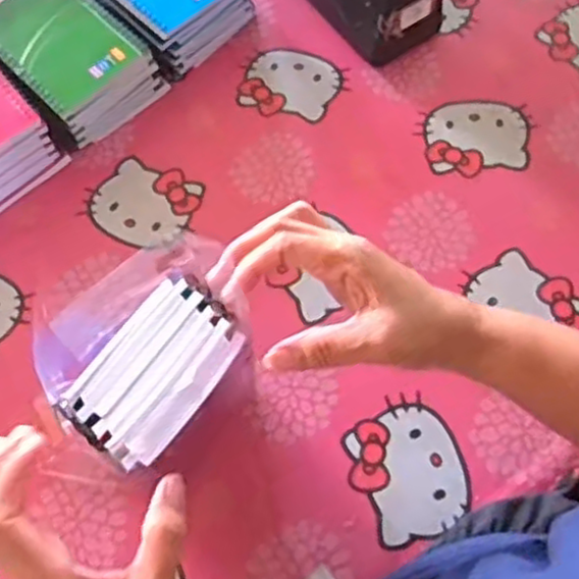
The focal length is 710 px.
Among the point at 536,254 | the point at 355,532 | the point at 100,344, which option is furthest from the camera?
the point at 536,254

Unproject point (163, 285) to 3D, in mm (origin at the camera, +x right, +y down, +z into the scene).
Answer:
(-71, -3, 396)

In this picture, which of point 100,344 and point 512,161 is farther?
point 512,161

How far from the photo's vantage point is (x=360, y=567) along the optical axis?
0.469 metres

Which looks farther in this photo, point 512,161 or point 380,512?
point 512,161

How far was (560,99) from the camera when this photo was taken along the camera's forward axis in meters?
0.583

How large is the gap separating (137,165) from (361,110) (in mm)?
190

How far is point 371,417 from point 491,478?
83 millimetres

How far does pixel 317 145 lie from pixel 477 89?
14.8 centimetres

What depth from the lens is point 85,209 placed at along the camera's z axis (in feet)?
1.798

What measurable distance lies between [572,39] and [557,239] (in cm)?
19.5

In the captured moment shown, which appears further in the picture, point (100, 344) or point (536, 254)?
point (536, 254)

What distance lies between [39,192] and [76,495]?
0.231m

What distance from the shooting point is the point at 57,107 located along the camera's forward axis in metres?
0.518

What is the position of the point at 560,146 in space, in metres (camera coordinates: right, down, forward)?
(0.214, -0.117, 0.571)

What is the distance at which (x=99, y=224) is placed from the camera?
0.545m

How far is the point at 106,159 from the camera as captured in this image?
1.850ft

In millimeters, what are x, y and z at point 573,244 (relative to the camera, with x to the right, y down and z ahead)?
(211, -37, 549)

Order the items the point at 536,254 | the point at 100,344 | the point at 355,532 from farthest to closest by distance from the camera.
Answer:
the point at 536,254
the point at 355,532
the point at 100,344

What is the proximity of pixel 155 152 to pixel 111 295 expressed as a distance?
0.684 ft

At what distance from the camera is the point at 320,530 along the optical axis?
18.79 inches

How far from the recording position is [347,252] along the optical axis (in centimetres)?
36.5

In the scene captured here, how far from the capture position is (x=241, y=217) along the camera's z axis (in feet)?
1.806
